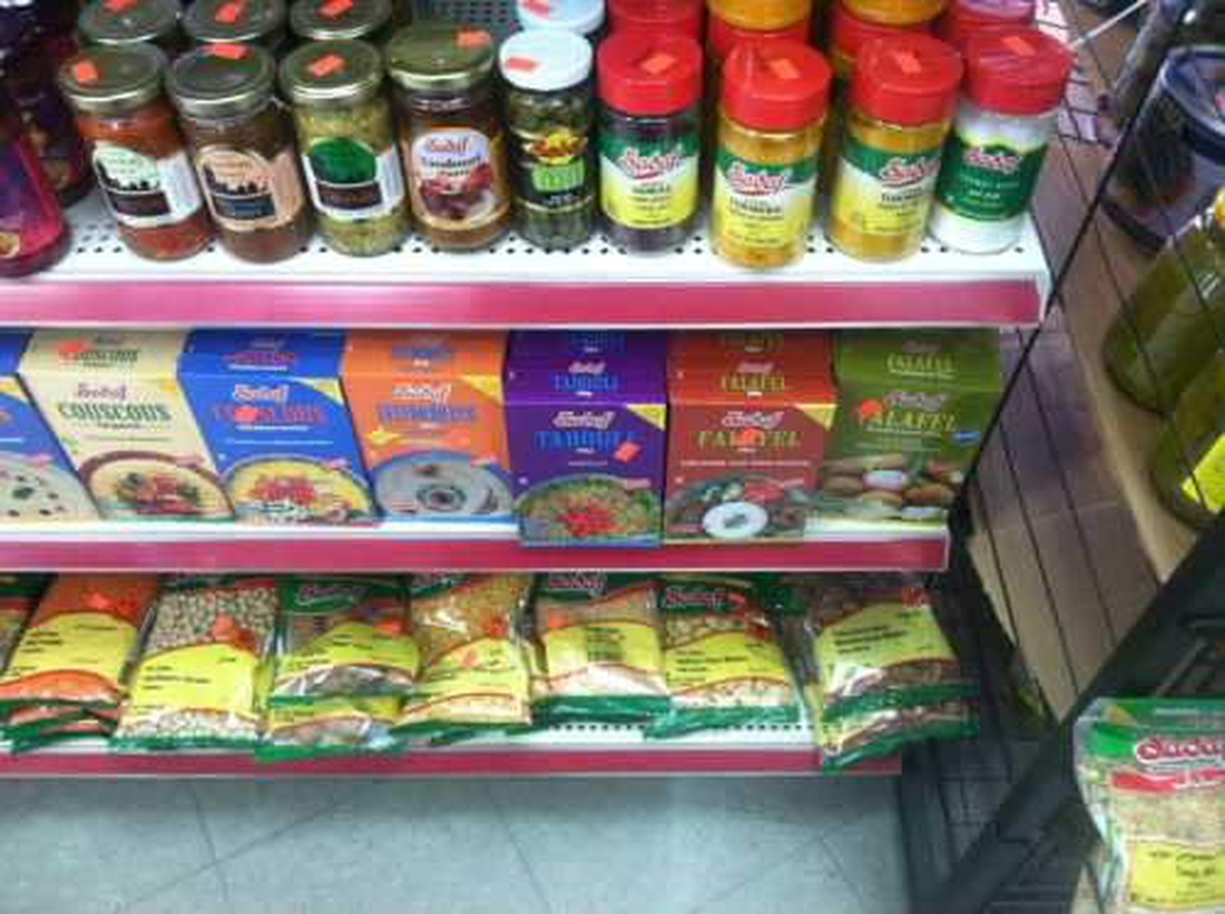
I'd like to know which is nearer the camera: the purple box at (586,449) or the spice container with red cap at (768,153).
The spice container with red cap.

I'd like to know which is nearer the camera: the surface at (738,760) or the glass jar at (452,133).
The glass jar at (452,133).

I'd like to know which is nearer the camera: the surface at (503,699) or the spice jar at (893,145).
The spice jar at (893,145).

